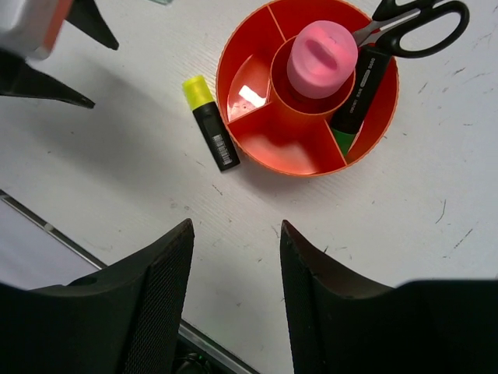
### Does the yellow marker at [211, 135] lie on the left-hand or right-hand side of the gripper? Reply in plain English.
That's left.

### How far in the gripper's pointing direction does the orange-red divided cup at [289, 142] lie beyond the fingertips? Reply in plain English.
Estimated 15.9 cm.

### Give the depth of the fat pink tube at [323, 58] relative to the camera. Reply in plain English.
Its depth is about 18.7 cm.

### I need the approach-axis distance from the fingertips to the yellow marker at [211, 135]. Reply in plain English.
17.5 cm in the pointing direction.

